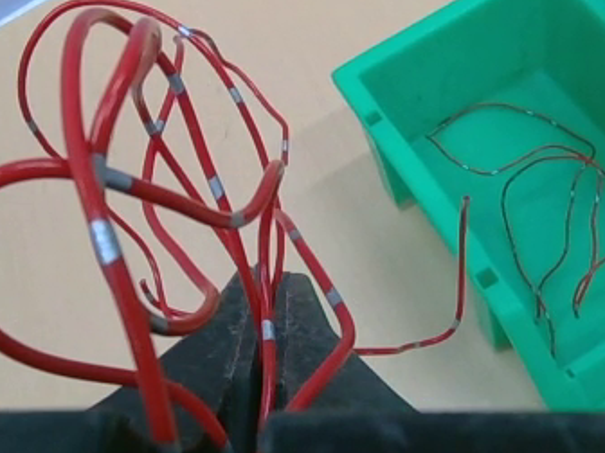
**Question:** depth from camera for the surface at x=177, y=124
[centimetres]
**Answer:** It's roughly 44.0 cm from the lens.

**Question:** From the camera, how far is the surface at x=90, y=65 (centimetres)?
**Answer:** 48.3 cm from the camera.

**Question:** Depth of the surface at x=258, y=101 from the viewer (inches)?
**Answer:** Estimated at 16.9 in.

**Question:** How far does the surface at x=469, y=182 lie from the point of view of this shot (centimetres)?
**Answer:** I'd say 36.6 cm.

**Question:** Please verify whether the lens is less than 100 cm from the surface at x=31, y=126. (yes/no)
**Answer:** Yes.

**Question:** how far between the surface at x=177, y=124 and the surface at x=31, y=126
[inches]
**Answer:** It's about 4.2 in.

